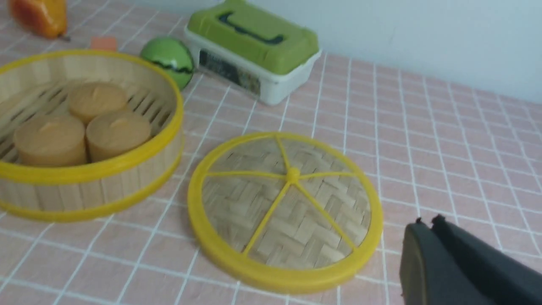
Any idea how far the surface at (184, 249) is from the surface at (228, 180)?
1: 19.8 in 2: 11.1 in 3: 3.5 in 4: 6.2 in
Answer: 3
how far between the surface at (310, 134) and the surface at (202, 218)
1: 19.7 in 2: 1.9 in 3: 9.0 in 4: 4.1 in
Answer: 3
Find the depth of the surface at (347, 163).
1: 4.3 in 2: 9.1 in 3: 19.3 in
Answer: 3
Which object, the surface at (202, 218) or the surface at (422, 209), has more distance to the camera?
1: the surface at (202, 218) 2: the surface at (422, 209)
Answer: 2
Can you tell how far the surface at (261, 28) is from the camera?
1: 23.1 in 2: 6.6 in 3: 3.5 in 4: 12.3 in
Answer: 1
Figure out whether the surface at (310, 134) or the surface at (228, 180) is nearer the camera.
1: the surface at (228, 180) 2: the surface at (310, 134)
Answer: 1
